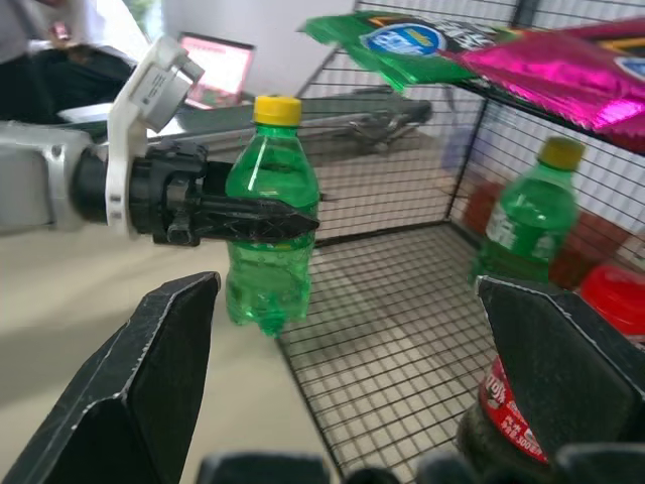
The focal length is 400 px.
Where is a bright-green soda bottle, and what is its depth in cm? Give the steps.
Position in the image: (534, 216)
Endpoints: (499, 200), (567, 231)
Size in the image = sqrt((567 - 499)**2 + (231 - 200)**2) = 75 px
True size ~ 5.7 cm
Distance = focal length * true size / size in the image = 400 * 5.7 / 75 = 30.4 cm
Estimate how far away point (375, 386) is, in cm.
29.7
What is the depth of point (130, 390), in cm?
5.7
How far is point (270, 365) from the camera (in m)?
0.303
